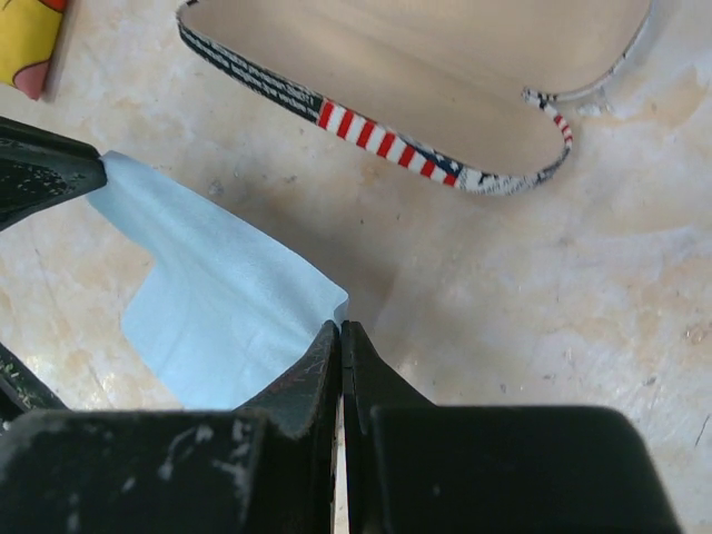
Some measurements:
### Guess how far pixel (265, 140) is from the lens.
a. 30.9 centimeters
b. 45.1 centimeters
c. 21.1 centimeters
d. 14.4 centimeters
c.

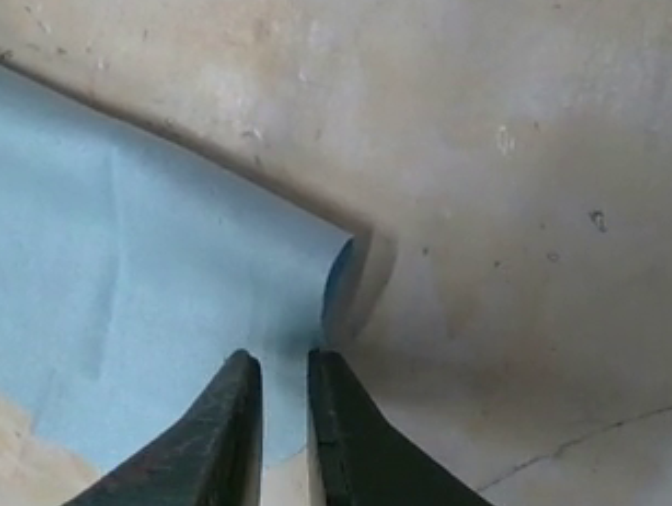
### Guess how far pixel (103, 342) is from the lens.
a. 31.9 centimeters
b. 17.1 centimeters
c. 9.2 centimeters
b.

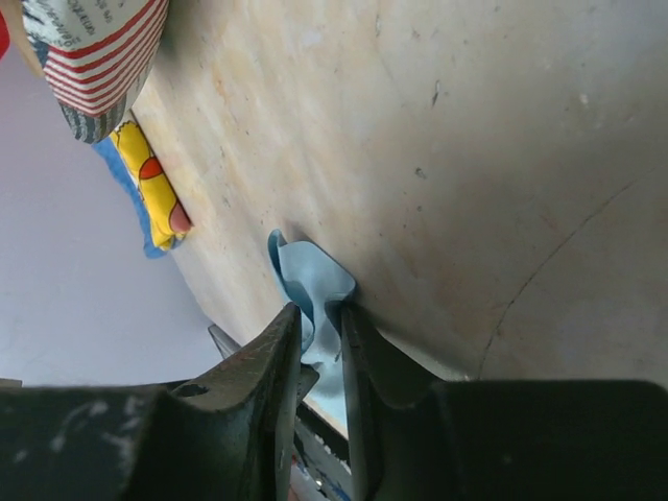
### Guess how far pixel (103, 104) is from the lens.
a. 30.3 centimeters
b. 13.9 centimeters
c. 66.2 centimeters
b.

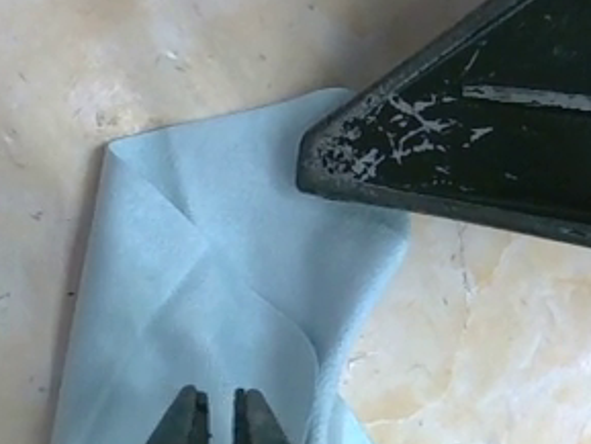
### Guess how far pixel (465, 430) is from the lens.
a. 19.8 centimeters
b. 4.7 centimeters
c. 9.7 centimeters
a.

